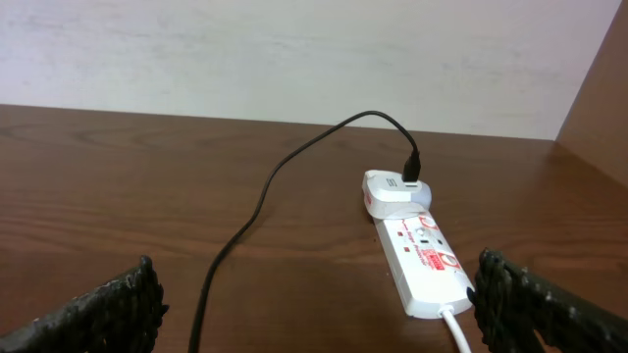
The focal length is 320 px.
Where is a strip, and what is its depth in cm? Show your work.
Pixel: (423, 264)
Edge pixels: (390, 272), (450, 249)
Span in the image = sqrt((450 - 390)**2 + (272 - 249)**2) = 64 px
True span ~ 6.3 cm
Distance = focal length * true span / span in the image = 320 * 6.3 / 64 = 31.5 cm
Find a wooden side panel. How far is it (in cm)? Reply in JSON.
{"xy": [599, 98], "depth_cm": 56.1}
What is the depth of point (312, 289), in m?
0.290
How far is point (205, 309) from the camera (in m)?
0.263
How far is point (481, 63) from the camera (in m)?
0.577
